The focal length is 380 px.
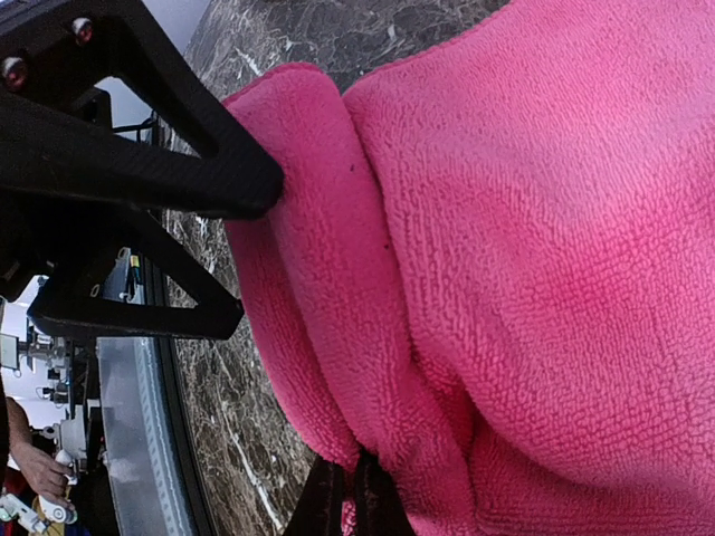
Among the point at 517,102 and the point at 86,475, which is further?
the point at 86,475

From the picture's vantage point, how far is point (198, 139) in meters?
0.077

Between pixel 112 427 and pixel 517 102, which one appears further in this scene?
pixel 112 427

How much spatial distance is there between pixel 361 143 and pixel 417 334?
4.9cm

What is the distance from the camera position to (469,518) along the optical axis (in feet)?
0.241

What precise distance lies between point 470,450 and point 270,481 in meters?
0.116

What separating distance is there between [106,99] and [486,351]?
13.7cm

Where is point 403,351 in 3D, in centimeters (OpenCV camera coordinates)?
(1.2, 1.7, 7.9)

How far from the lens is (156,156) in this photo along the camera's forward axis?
6.5 cm

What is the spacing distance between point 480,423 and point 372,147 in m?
0.070

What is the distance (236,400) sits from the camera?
188 millimetres

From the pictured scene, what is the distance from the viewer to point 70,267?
0.379 feet

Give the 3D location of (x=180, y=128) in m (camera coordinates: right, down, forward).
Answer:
(-0.038, -0.032, 0.078)

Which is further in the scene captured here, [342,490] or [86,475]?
[86,475]

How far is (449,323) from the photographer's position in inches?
3.00

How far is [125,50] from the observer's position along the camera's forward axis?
0.074 meters

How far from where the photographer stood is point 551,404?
2.42 inches

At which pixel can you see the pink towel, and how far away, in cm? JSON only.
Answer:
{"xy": [536, 257], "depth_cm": 7.0}
